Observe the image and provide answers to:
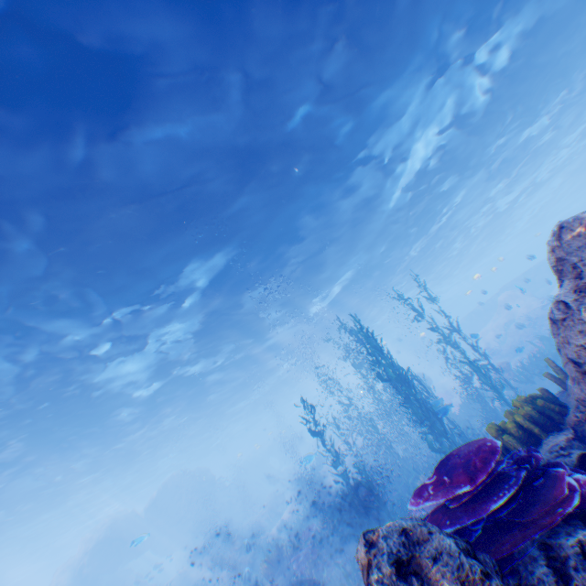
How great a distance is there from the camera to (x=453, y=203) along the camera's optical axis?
23266 mm

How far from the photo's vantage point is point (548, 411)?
4.38m

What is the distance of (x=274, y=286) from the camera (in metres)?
17.9

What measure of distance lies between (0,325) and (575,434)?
14821 mm

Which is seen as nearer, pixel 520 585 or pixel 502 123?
pixel 520 585

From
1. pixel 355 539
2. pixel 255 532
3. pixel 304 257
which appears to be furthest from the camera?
pixel 255 532

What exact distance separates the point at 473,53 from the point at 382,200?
6988 mm

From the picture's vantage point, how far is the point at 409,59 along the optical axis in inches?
408

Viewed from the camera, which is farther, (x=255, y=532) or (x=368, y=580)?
(x=255, y=532)

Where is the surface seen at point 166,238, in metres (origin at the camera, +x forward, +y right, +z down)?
(10.73, -4.64, -1.99)

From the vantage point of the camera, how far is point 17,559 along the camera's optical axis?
123ft

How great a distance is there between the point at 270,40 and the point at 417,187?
1327 cm

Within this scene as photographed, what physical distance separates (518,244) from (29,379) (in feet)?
245

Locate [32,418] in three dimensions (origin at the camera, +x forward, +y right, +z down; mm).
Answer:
(15031, -13364, 6459)

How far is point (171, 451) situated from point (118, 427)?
1838cm

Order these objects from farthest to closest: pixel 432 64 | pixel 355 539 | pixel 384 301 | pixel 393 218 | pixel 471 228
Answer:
1. pixel 384 301
2. pixel 471 228
3. pixel 393 218
4. pixel 355 539
5. pixel 432 64

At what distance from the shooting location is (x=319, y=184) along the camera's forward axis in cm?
1293

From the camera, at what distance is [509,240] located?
164 ft

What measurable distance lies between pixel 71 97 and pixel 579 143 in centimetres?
4105

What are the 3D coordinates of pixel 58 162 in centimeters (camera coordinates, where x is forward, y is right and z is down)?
(718, -575, -320)

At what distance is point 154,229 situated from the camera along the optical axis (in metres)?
10.1

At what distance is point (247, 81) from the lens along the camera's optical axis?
317 inches

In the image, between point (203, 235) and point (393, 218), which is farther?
point (393, 218)
